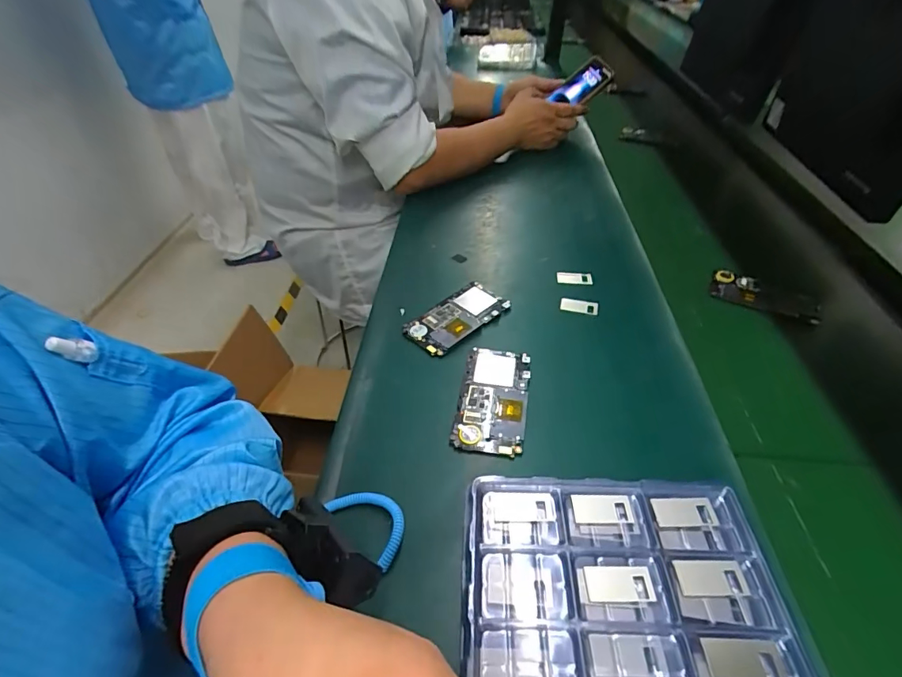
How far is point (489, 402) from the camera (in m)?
0.439
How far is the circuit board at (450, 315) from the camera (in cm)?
52.7
